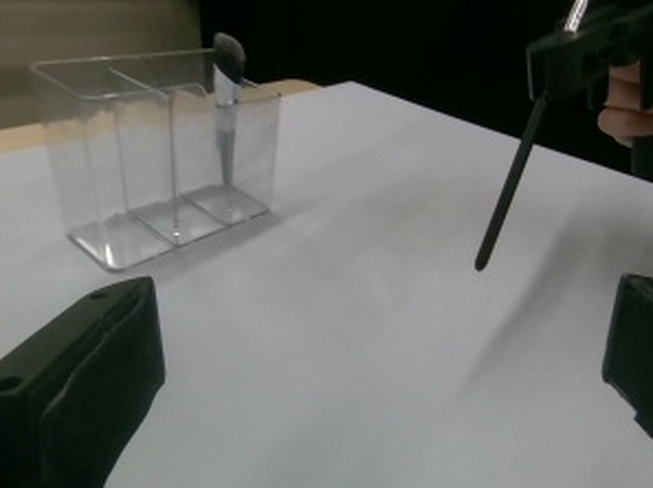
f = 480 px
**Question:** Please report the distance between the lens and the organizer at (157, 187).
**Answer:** 26.4 cm.

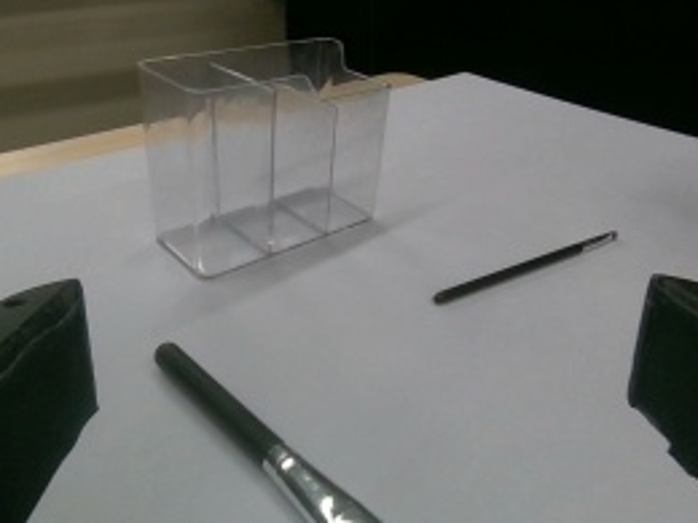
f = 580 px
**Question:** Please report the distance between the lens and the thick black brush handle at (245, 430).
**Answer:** 21.1 cm.

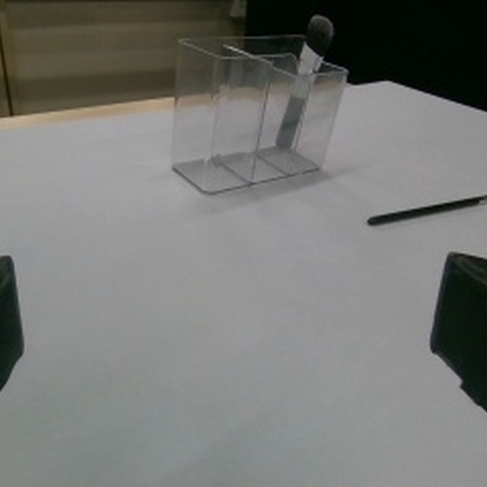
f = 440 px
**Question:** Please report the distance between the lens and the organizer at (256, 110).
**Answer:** 31.4 cm.

